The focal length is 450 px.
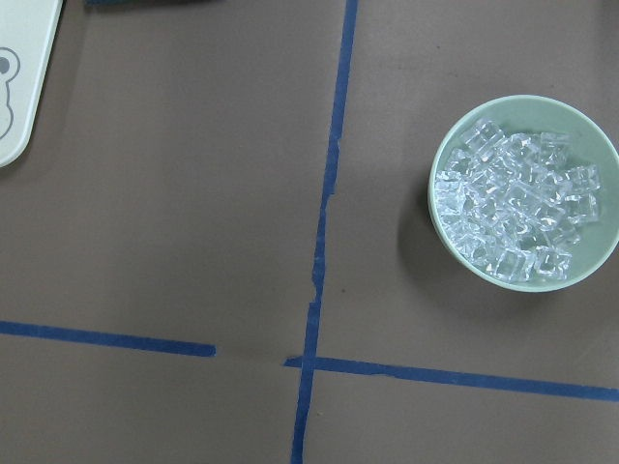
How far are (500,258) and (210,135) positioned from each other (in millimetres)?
242

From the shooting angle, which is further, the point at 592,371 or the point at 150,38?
the point at 150,38

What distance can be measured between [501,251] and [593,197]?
0.257 ft

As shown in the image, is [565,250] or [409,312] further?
[409,312]

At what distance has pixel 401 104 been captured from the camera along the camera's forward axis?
0.370 m

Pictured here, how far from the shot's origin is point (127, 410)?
1.120 feet

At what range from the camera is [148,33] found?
1.229 feet

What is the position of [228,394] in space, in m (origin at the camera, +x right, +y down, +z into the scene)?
(-0.063, 0.126, 0.344)

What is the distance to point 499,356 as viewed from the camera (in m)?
0.349

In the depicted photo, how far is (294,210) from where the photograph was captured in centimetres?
35.9

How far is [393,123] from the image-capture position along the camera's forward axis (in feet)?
1.207

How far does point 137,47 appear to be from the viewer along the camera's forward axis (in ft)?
1.223

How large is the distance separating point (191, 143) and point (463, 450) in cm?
32.2

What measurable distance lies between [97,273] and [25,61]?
18.7 cm

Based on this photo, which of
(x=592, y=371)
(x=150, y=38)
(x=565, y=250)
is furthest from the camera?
(x=150, y=38)

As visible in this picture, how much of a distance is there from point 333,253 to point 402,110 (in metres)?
0.132

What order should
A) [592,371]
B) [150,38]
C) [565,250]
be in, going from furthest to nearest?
[150,38] > [592,371] > [565,250]

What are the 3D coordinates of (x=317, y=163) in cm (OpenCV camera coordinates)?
(0.6, -5.4, 36.4)

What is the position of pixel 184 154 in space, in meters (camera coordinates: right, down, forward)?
(-0.103, -0.062, 0.363)

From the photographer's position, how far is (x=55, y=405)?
0.341 m

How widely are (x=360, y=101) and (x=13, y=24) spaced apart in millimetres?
297

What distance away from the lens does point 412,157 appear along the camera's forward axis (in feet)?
1.198
